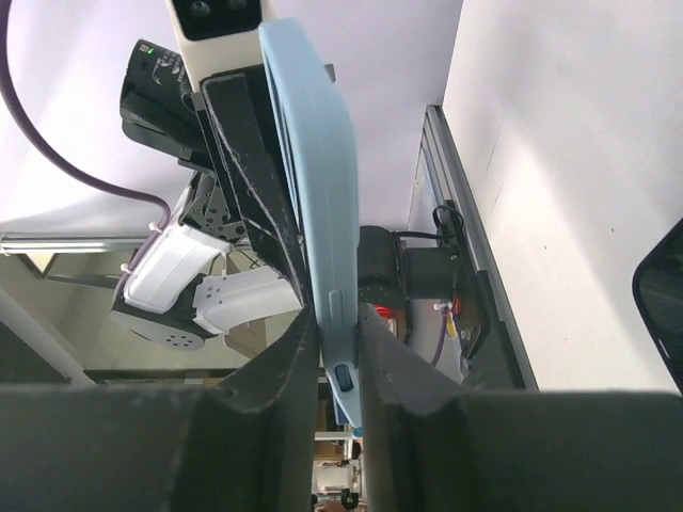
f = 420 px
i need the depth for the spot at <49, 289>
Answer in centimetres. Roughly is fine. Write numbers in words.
Two hundred seventy-five centimetres.
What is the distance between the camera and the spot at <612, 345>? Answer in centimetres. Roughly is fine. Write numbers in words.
Twenty-three centimetres.
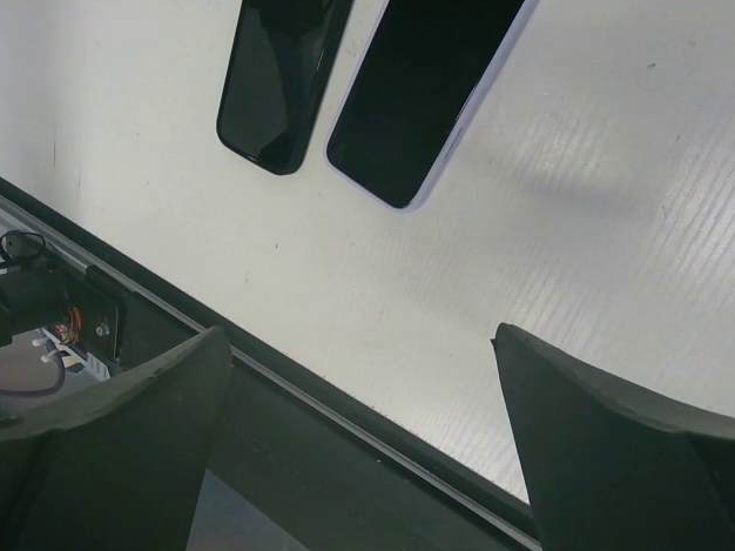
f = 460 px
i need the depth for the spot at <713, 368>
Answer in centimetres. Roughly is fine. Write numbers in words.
Twenty-three centimetres.
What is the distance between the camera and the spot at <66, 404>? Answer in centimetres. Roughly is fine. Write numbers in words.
Eight centimetres.
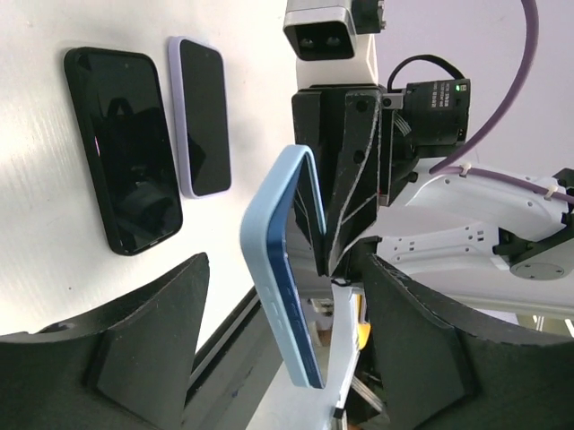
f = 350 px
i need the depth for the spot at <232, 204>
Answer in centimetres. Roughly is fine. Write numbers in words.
Forty-two centimetres.
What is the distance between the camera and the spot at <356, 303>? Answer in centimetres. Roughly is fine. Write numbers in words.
One hundred twelve centimetres.
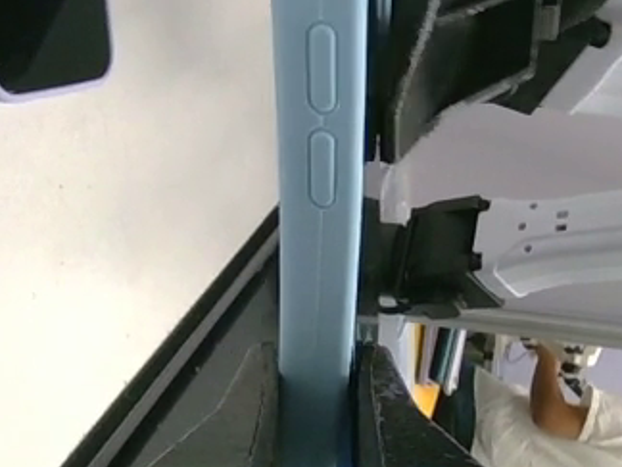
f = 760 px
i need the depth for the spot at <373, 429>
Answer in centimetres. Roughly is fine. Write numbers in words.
Ten centimetres.
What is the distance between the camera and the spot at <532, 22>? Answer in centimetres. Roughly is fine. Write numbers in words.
Twenty-one centimetres.
